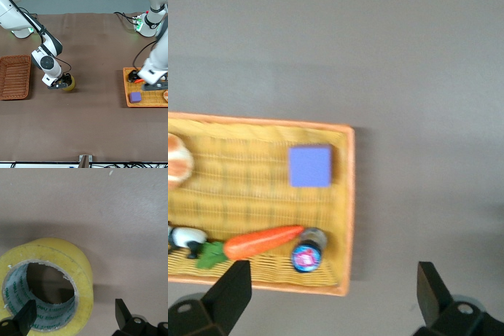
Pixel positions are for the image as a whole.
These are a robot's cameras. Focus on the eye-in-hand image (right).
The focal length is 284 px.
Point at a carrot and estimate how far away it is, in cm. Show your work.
Location: (262, 242)
Edge pixels: (224, 250), (299, 234)
Apparent size = sqrt((299 - 224)^2 + (250 - 234)^2) = 77 px
Actual size: about 13.1 cm
Distance from the camera = focal length * actual size / apparent size = 284 * 13.1 / 77 = 48.3 cm
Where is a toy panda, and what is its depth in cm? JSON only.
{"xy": [180, 237], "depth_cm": 49.0}
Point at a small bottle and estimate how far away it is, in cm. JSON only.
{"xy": [308, 256], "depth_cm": 43.5}
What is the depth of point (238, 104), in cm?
48.3
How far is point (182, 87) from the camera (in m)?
0.479
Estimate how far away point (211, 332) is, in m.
0.084
